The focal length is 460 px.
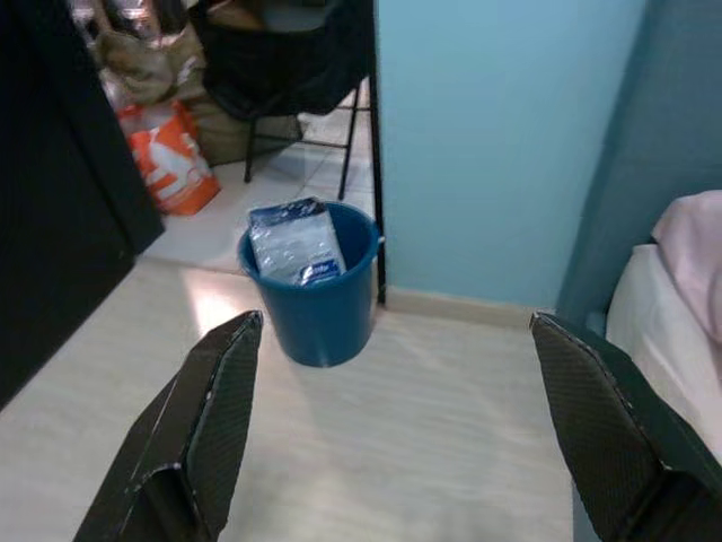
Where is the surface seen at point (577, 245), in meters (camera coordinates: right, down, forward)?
(0.403, -0.041, 0.869)

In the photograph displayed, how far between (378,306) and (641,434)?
1.08 meters

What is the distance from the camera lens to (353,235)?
3.330 feet

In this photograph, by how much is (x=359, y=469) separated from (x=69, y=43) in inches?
43.39

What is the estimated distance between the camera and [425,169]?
0.88 meters

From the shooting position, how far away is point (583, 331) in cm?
9.5

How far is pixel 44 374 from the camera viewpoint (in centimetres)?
103.4

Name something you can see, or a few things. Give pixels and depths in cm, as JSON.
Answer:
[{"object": "bucket", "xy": [313, 289], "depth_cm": 82.9}]

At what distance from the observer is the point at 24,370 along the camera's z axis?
1008 mm

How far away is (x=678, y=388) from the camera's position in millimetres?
495

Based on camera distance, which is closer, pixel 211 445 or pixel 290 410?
pixel 211 445

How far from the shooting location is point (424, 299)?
3.580 feet

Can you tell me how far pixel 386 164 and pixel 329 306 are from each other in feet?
0.97

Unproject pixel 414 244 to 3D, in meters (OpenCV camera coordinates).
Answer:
(0.113, -0.049, 1.007)

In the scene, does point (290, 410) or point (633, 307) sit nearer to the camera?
point (633, 307)

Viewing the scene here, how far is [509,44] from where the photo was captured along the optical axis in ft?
2.32

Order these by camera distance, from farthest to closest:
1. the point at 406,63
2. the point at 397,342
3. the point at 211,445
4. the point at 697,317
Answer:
the point at 397,342, the point at 406,63, the point at 697,317, the point at 211,445

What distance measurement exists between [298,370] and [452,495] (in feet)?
1.32
